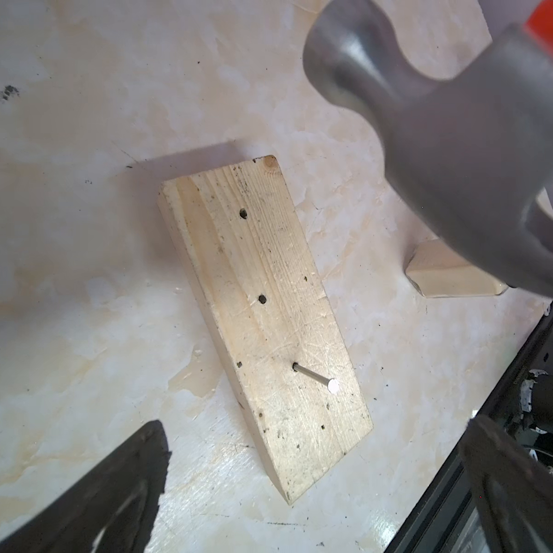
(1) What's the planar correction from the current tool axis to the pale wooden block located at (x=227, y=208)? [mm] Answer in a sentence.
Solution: It's 53 mm left and 30 mm up.
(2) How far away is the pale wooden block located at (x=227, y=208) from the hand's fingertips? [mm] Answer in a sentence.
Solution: It's 140 mm.
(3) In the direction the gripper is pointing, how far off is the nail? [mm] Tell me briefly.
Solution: Looks like 88 mm.
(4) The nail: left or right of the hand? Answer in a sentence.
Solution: The answer is right.
